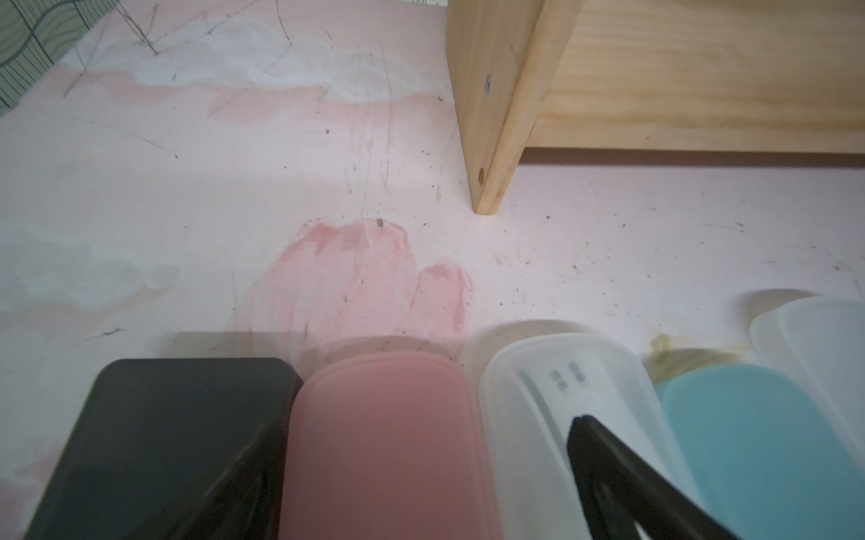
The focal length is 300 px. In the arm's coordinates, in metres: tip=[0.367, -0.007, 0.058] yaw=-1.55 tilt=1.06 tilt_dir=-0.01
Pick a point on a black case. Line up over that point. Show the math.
Black case: pixel (163, 444)
Where the gripper would land: (423, 442)
Offset right in the picture ~ -0.089 m
Offset up in the picture ~ -0.002 m
Picture right, in the arm's axes = (cos(yaw), sin(yaw)) = (cos(-1.55), sin(-1.55)) = (0.021, -1.000)
Picture up, in the arm's axes = (-sin(yaw), cos(yaw)) = (1.000, 0.021)
Move = offset right * picture right + offset up * picture up = -0.089 * (0.021, -1.000) + (-0.002) * (1.000, 0.021) = (-0.004, 0.089) m
New position = tip + move = (0.367, -0.007) + (-0.004, 0.089) = (0.363, 0.082) m
Length of the move = sqrt((-0.004)**2 + 0.089**2) = 0.089 m
Lined up before moving (within 0.02 m)? 0.089 >= 0.02, so no
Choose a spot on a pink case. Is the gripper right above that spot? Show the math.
Pink case: pixel (384, 444)
Where the gripper would land: (423, 442)
Offset right in the picture ~ -0.015 m
Offset up in the picture ~ -0.002 m
Picture right, in the arm's axes = (cos(yaw), sin(yaw)) = (cos(-1.55), sin(-1.55)) = (0.021, -1.000)
Picture up, in the arm's axes = (-sin(yaw), cos(yaw)) = (1.000, 0.021)
Move = offset right * picture right + offset up * picture up = -0.015 * (0.021, -1.000) + (-0.002) * (1.000, 0.021) = (-0.002, 0.015) m
New position = tip + move = (0.367, -0.007) + (-0.002, 0.015) = (0.365, 0.008) m
Length of the move = sqrt((-0.002)**2 + 0.015**2) = 0.015 m
Lined up (within 0.02 m)? 0.015 < 0.02, so yes
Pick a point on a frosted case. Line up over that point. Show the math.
Frosted case: pixel (553, 410)
Where the gripper would land: (423, 442)
Offset right in the picture ~ 0.054 m
Offset up in the picture ~ 0.010 m
Picture right, in the arm's axes = (cos(yaw), sin(yaw)) = (cos(-1.55), sin(-1.55)) = (0.021, -1.000)
Picture up, in the arm's axes = (-sin(yaw), cos(yaw)) = (1.000, 0.021)
Move = offset right * picture right + offset up * picture up = 0.054 * (0.021, -1.000) + 0.010 * (1.000, 0.021) = (0.011, -0.054) m
New position = tip + move = (0.367, -0.007) + (0.011, -0.054) = (0.378, -0.061) m
Length of the move = sqrt(0.011**2 + (-0.054)**2) = 0.055 m
Lined up before moving (within 0.02 m)? 0.055 >= 0.02, so no
